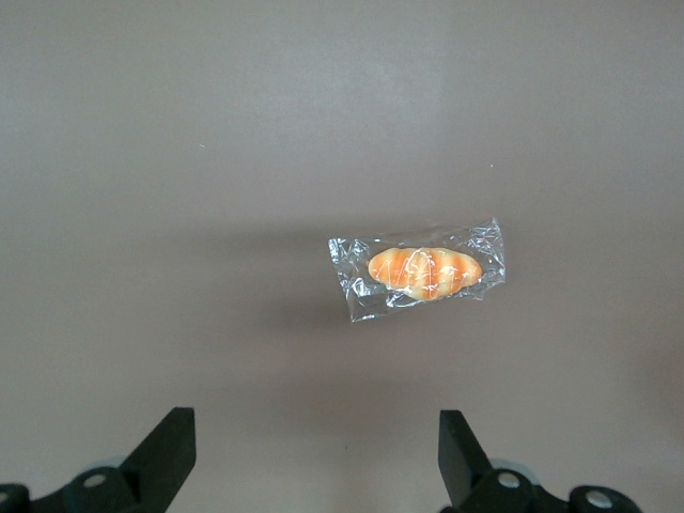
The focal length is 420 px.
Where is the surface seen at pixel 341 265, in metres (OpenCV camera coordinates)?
(-0.004, 0.004, 0.495)

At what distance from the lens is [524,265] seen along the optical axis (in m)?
0.506

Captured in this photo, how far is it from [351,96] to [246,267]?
0.231 metres

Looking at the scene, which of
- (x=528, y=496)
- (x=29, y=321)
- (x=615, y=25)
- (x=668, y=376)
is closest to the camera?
(x=528, y=496)

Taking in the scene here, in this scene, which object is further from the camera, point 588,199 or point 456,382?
point 456,382

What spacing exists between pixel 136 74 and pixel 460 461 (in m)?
0.489

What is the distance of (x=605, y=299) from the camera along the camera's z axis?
0.520 metres

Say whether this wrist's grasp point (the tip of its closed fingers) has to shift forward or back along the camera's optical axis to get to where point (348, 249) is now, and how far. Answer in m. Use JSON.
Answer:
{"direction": "forward", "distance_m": 0.328}

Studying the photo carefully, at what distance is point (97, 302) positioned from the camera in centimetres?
50.6

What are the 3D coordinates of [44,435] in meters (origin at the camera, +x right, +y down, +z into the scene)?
(-0.401, 0.231, 0.550)

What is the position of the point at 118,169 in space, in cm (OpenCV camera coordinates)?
(-25.8, -10.6, 46.8)

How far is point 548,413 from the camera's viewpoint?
0.560m

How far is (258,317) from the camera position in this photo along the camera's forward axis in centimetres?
51.6

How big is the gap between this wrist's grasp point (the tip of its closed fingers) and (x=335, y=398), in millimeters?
403

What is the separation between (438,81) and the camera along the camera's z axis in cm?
45.1

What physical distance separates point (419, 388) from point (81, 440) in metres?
0.459

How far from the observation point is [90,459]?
561 mm

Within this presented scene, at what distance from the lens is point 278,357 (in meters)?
0.530

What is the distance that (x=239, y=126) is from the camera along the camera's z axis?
1.505 ft

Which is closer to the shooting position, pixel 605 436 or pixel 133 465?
pixel 133 465

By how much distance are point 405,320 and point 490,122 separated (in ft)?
0.826

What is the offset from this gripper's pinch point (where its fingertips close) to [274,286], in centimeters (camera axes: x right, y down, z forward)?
(-7.4, -2.2, 34.3)

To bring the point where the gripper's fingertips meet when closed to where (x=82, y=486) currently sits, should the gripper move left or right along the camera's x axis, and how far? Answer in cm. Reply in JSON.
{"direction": "left", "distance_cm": 5.1}

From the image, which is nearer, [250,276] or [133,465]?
[133,465]

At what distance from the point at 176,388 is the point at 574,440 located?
54.6cm

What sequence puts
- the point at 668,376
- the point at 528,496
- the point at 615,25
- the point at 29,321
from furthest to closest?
the point at 668,376, the point at 29,321, the point at 615,25, the point at 528,496

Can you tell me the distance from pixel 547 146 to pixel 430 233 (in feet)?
0.540
